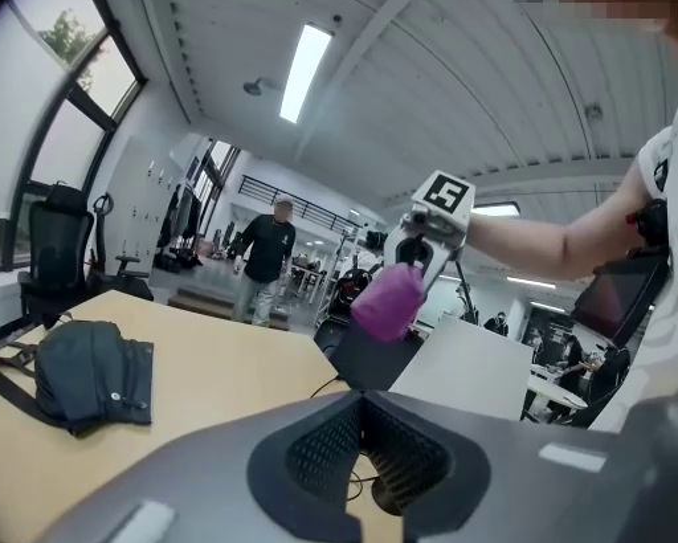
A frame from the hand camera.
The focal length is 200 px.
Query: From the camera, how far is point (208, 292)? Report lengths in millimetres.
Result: 2913 millimetres
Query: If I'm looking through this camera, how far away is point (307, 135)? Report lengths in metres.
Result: 2.419 metres
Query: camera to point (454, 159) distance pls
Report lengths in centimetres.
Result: 204.9 centimetres
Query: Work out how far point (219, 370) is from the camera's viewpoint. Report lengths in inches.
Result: 19.8 inches
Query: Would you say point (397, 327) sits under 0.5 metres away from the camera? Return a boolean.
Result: True
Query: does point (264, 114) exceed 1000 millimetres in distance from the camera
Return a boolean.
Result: True
